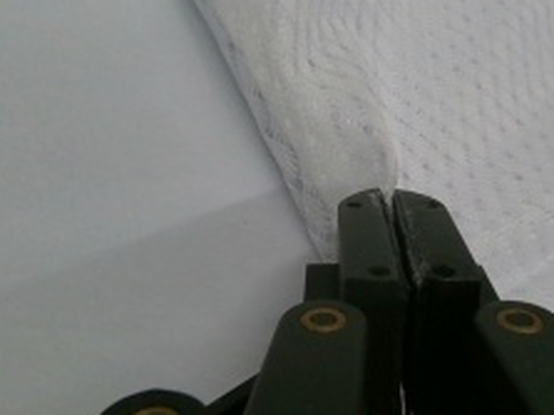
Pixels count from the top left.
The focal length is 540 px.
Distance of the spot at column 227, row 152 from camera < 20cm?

Yes.

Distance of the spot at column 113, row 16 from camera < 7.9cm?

No.

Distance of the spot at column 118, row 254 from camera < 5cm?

No.

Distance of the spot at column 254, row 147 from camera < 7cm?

No.

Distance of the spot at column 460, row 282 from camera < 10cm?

Yes.

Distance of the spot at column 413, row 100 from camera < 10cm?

No.

